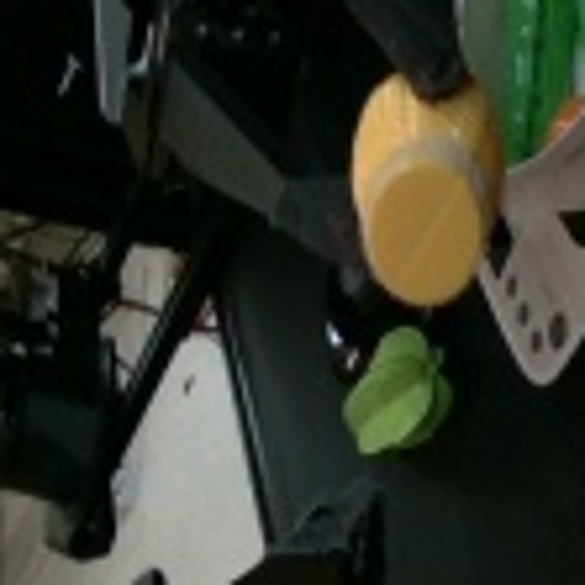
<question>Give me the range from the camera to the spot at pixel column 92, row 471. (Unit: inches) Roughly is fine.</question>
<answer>32 inches</answer>
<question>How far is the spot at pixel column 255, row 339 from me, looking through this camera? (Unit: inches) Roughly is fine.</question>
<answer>27 inches</answer>
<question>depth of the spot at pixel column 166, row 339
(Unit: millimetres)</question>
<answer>799 millimetres</answer>
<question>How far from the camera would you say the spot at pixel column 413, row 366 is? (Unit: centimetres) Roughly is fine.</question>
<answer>45 centimetres</answer>
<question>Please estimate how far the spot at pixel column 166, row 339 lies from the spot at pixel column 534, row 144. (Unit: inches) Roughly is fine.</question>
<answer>19 inches</answer>
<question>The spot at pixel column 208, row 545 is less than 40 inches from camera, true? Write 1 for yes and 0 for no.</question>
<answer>0</answer>
